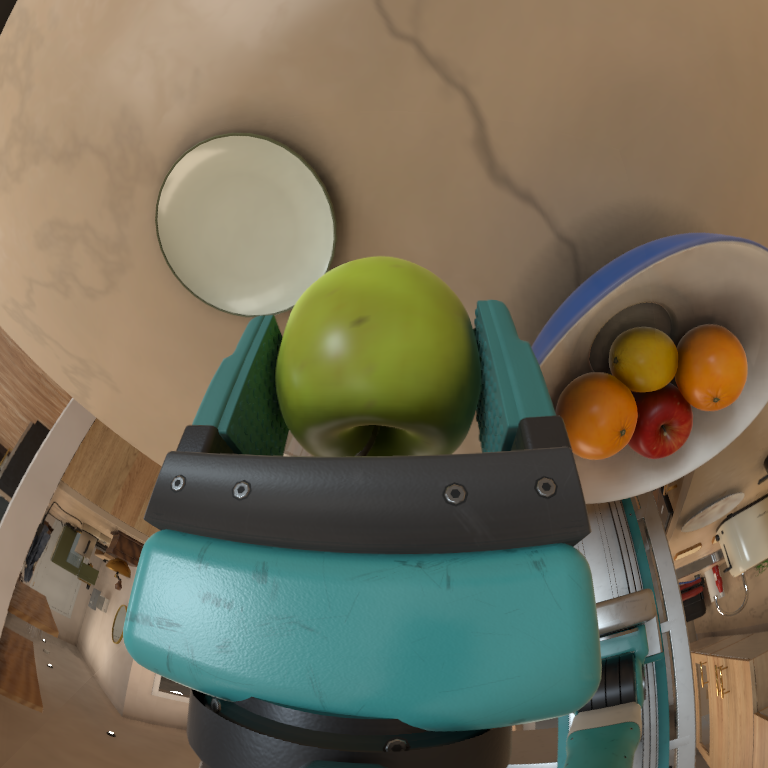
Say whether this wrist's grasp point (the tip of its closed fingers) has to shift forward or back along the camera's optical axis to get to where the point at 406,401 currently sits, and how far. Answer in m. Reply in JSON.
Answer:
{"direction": "back", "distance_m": 0.041}

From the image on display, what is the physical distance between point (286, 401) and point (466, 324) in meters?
0.061

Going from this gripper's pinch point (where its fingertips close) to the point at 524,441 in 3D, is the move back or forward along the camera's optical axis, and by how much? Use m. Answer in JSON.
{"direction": "back", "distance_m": 0.057}

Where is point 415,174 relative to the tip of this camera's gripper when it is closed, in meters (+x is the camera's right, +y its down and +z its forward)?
(0.023, -0.124, 0.070)

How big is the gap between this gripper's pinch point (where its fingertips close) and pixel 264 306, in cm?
17.4

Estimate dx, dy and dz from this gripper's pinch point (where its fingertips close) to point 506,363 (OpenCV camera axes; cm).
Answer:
(3.6, 0.9, -4.0)

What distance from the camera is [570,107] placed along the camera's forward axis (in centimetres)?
15.1

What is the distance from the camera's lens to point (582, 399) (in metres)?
0.245

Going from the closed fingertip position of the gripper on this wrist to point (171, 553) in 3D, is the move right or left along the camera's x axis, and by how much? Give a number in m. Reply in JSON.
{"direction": "left", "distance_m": 0.041}

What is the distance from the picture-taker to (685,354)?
0.699 ft

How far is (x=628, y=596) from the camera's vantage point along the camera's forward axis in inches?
13.29

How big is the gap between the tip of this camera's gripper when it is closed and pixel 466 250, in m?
0.148

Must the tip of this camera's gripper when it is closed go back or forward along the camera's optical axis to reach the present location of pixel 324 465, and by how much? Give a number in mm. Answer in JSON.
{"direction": "back", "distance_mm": 62}

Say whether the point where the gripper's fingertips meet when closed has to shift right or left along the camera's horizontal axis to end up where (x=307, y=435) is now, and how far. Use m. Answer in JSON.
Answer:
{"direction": "left", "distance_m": 0.021}

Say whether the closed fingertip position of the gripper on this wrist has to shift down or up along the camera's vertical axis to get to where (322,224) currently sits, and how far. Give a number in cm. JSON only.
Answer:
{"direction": "up", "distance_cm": 9.5}

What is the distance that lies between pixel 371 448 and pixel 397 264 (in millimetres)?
63

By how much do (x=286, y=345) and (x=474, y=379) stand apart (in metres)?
0.058

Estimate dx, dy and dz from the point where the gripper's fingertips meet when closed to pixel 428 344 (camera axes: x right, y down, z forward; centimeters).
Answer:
(1.4, 0.4, -3.9)

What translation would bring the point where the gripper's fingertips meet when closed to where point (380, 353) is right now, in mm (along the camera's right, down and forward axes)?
(1, 7, -42)

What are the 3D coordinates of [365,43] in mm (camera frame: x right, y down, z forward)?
(-11, -205, 138)
